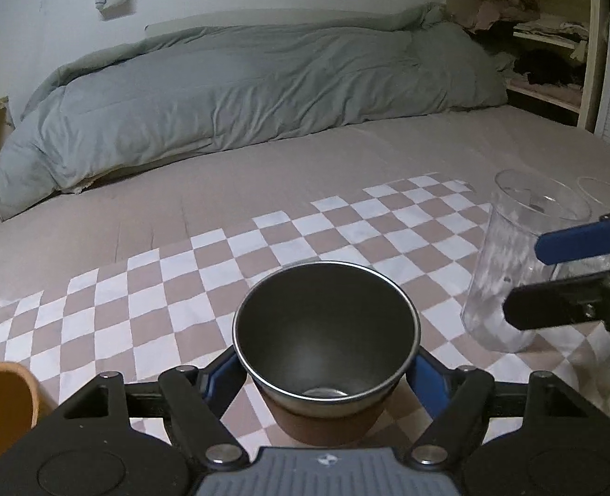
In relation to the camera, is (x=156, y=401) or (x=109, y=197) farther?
(x=109, y=197)

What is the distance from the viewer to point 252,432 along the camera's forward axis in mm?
204

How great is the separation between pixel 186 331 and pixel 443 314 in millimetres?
222

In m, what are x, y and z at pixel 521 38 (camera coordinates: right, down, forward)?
(0.925, -0.950, 1.108)

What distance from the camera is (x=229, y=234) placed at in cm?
39.7

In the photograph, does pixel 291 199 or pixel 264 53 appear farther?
pixel 264 53

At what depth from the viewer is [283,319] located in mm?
172

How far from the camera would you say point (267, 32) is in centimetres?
105.3

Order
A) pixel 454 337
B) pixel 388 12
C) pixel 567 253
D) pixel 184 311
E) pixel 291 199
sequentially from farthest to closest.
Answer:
pixel 388 12 > pixel 291 199 > pixel 184 311 > pixel 454 337 > pixel 567 253

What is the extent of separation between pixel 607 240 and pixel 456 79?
4.041 ft

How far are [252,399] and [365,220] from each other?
252 mm

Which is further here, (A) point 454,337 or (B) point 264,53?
(B) point 264,53

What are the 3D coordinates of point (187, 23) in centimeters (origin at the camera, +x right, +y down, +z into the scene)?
(-42.4, -79.6, 99.9)

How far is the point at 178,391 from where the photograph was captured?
0.087m

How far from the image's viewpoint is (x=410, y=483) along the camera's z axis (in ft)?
0.161

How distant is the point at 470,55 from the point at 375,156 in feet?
2.903

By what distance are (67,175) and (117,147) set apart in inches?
6.04

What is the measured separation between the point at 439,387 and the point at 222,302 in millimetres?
237

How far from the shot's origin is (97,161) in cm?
74.2

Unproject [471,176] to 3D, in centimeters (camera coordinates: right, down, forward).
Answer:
(36.0, -16.1, 69.0)

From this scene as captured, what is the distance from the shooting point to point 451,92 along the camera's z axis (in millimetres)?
1110

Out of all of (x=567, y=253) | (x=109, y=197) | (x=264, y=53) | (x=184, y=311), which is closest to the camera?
(x=567, y=253)

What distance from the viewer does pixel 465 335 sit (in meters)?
0.259
